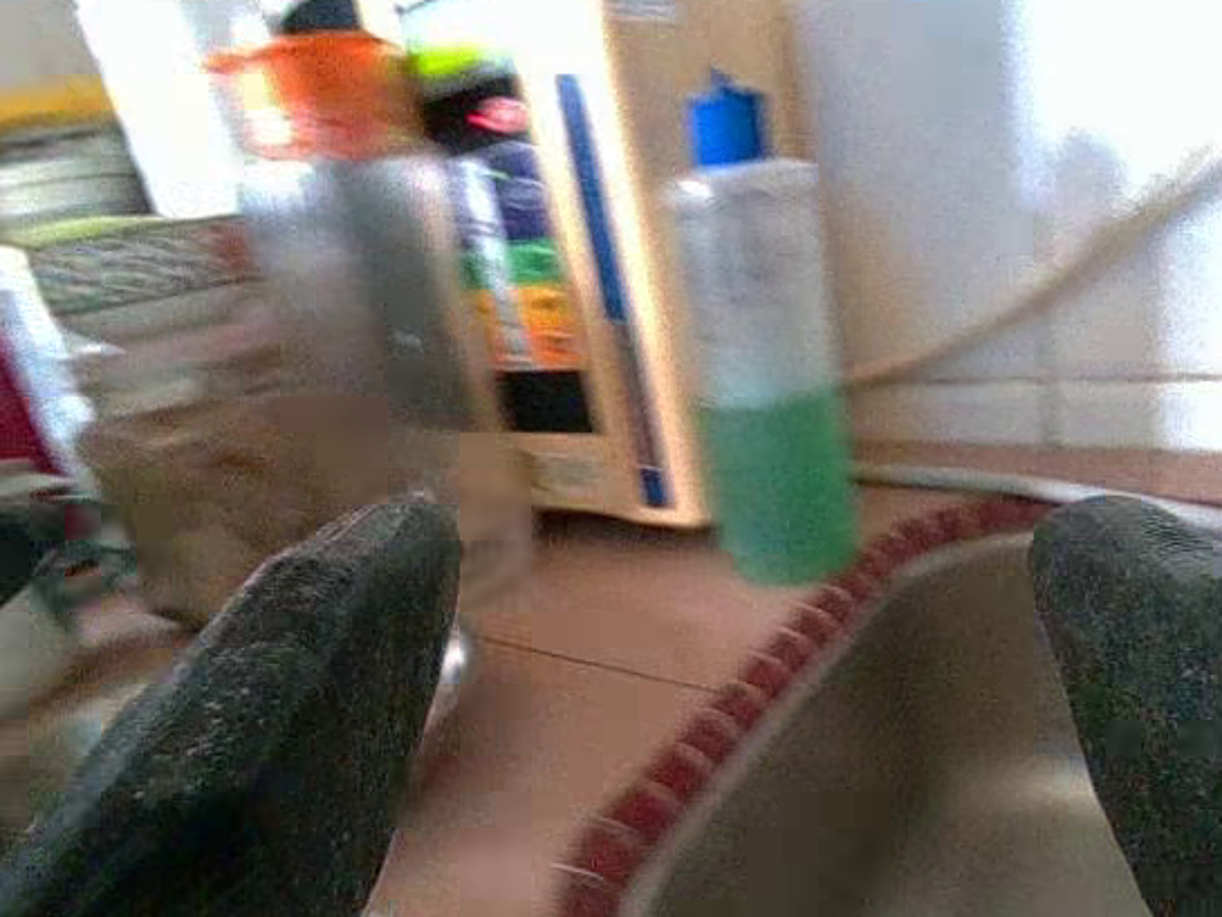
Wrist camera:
Would the small spray bottle go between two walls 3cm apart? Return a boolean.
=> false
How big is the small spray bottle along its longest side in cm?
=> 20.1
camera to the small spray bottle distance pls
Measure in cm.
=> 33.5
